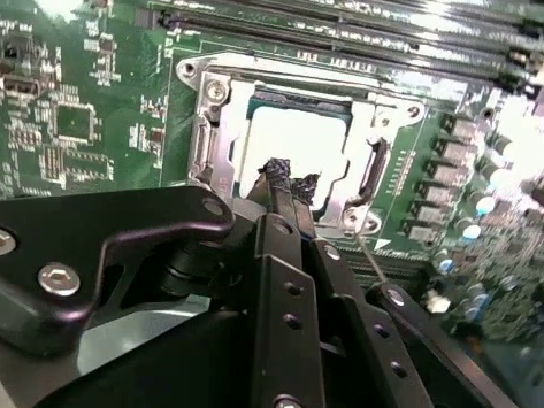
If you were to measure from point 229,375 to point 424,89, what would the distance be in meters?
0.155

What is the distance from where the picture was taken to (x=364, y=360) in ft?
0.277

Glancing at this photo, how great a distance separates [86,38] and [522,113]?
180mm

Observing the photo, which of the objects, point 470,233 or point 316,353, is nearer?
point 316,353

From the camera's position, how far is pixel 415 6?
0.174 metres

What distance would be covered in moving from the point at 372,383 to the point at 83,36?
162 mm

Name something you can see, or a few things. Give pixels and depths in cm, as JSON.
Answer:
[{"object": "thin metal rod", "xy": [375, 266], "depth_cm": 22.9}, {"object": "motherboard", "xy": [74, 125], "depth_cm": 19.0}, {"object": "cpu", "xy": [297, 143], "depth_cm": 19.1}]

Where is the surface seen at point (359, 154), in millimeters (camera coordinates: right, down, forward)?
(36, -21, 196)

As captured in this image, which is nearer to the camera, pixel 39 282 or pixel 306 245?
pixel 39 282

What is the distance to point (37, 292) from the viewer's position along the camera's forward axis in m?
0.064

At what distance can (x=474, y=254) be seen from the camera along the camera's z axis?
233 millimetres

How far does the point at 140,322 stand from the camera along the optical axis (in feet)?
0.726

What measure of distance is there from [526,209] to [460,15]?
3.92 inches

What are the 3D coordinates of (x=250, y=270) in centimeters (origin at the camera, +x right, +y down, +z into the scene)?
(-0.5, 1.5, 10.2)

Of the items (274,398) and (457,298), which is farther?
(457,298)

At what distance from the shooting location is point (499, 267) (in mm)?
238

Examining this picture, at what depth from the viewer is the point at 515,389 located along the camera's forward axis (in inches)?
9.01

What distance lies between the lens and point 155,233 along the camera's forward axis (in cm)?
9.4
